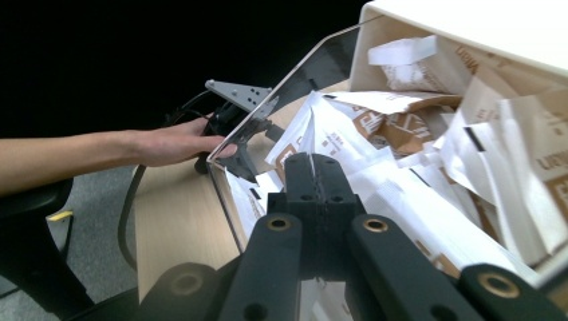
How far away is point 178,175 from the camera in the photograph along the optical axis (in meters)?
0.47

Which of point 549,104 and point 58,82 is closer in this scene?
point 549,104

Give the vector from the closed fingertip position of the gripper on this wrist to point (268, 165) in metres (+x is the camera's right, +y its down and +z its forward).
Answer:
(-0.018, -0.003, 0.068)

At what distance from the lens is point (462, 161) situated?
105 millimetres

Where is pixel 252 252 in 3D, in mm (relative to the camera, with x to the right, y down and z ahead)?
(-7, 19, 62)

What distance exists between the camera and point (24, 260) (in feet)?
1.36

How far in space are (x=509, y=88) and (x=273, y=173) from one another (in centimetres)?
12.2

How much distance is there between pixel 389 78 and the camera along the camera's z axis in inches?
6.26

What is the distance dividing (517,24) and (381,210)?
8.7 centimetres

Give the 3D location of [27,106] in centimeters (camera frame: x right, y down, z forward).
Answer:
(-38.2, -8.0, 43.1)

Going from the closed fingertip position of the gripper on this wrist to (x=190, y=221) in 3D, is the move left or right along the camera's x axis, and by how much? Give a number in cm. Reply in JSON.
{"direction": "left", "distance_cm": 13.4}

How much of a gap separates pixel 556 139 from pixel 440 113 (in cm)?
4.5

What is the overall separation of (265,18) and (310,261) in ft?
1.90

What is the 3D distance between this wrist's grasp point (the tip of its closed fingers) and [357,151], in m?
0.03

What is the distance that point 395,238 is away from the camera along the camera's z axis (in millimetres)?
65

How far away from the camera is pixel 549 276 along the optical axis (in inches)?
3.11

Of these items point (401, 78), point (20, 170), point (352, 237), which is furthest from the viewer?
point (20, 170)

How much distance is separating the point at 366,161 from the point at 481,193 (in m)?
0.04

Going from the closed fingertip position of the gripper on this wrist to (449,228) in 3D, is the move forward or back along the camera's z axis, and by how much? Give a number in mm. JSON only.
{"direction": "back", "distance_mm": 18}

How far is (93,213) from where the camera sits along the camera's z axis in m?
1.44

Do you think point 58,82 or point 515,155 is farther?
point 58,82

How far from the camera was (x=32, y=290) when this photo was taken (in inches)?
17.82

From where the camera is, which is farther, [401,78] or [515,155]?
[401,78]

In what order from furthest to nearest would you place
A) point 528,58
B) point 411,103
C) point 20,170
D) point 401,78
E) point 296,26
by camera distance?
1. point 296,26
2. point 20,170
3. point 401,78
4. point 411,103
5. point 528,58

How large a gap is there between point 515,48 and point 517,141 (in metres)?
0.03

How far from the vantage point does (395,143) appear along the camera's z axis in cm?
14.0

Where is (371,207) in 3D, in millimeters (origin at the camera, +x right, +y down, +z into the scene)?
(34, 18, 111)
